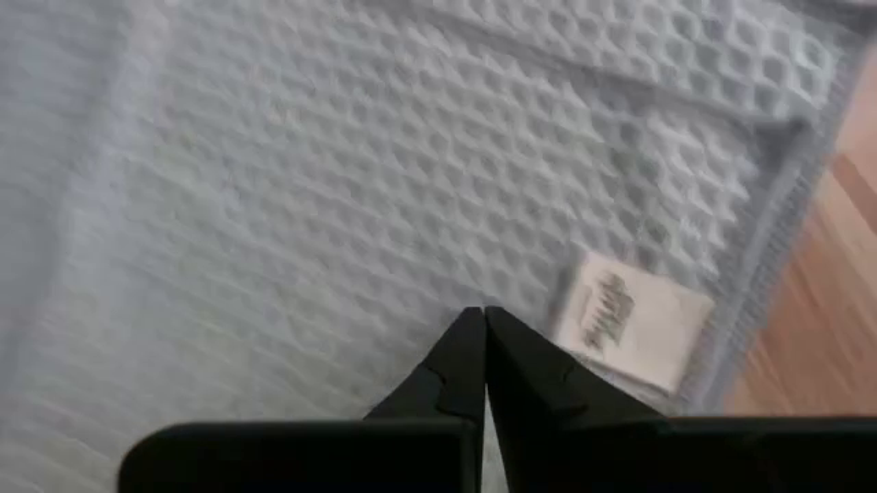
Can I get the width of the small white tag?
Options: 3.3 cm | 5.6 cm | 9.7 cm
-> 3.3 cm
how far away is the small white tag from the camera in this shot
Options: 11.5 cm | 17.2 cm
-> 11.5 cm
